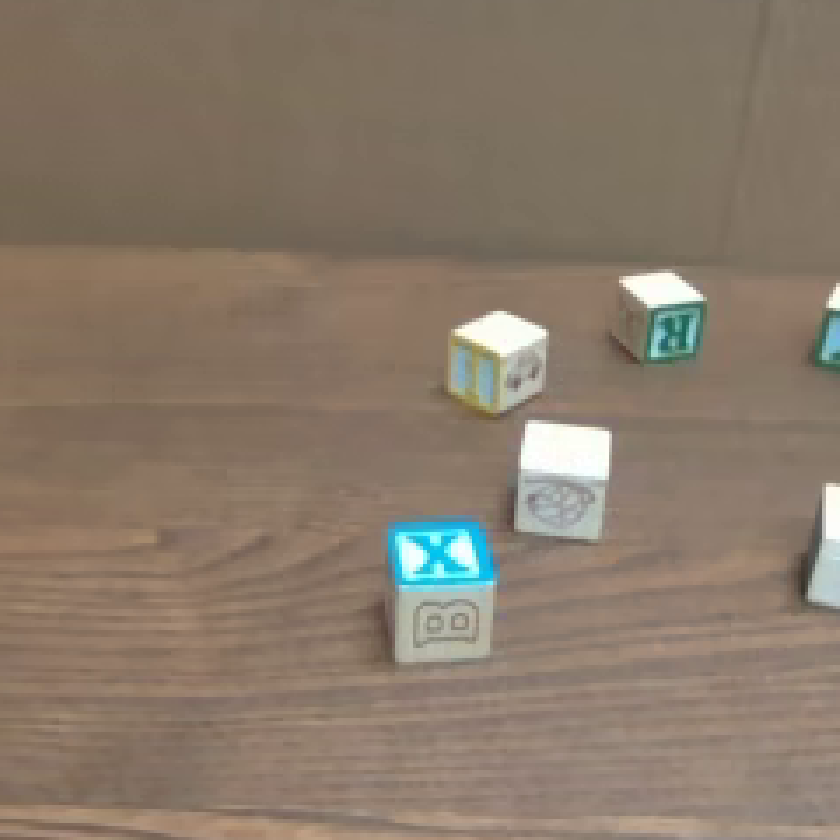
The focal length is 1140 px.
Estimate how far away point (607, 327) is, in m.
0.550
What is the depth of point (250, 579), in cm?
38.0
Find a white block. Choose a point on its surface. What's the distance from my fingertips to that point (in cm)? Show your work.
Where the fingertips would meet: pixel (388, 816), depth ≈ 9.5 cm
White block: pixel (561, 449), depth ≈ 39.8 cm
Ahead = object depth - fingertip depth = 39.8 - 9.5 = 30.3 cm
Right of the fingertips ≈ 5.7 cm
Down from the fingertips ≈ -2.1 cm
Total distance = √(ahead² + right² + down²) = √(30.3² + 5.7² + (-2.1)²) = 30.9 cm
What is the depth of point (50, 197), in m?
0.632
